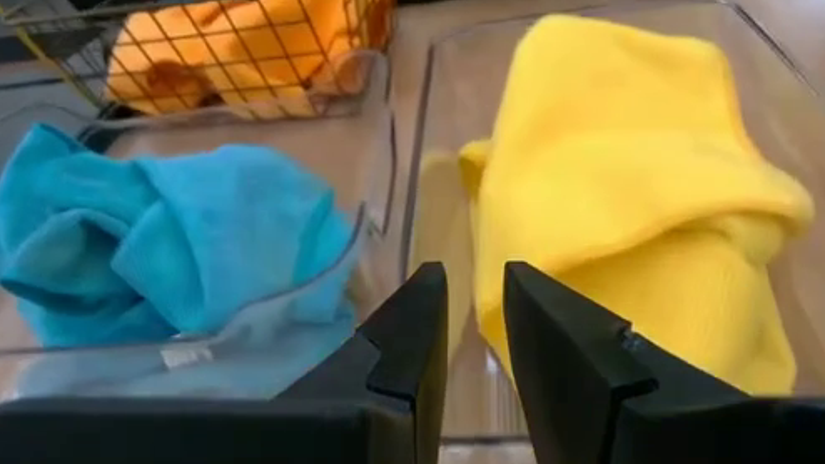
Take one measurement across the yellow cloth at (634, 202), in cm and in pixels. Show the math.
True size ≈ 14.9 cm
Endpoints: (467, 186), (811, 219)
Size in the image = sqrt((811 - 467)^2 + (219 - 186)^2) = 346 px
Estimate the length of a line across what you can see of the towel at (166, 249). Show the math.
True size ≈ 10.0 cm
Endpoints: (158, 339), (176, 156)
Size in the image = sqrt((176 - 158)^2 + (339 - 156)^2) = 184 px
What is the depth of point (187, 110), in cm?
47.8
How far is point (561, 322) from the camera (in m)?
0.077
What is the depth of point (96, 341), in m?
0.265
